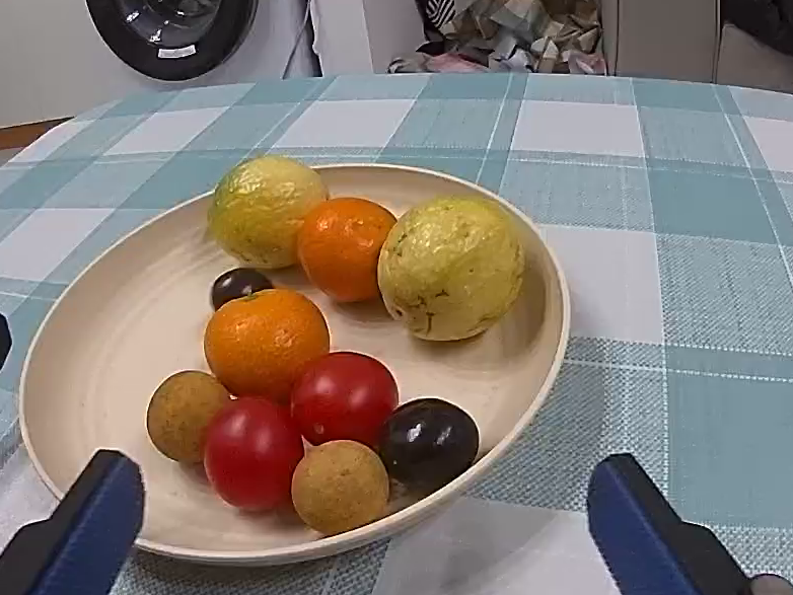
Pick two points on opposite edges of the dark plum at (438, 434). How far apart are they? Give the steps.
Real size ≈ 2.8 cm
Opposite edges: (386, 469), (468, 415)
Apparent size = √((468 − 386)² + (469 − 415)²) = 98 px
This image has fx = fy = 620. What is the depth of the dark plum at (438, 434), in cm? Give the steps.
Distance = focal length × real size ÷ apparent size = 620 × 2.8 ÷ 98 = 17.7 cm
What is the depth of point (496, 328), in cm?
23.3
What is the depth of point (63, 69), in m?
1.743
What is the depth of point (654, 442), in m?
0.188
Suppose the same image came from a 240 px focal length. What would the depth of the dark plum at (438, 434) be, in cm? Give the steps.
Distance = focal length × real size ÷ apparent size = 240 × 2.8 ÷ 98 = 6.9 cm
